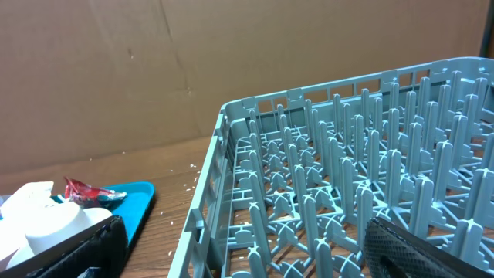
**How far should the hand move laterally to line up with the red shiny snack wrapper? I need it in cm. Number only. Positive means right.**
-26.4

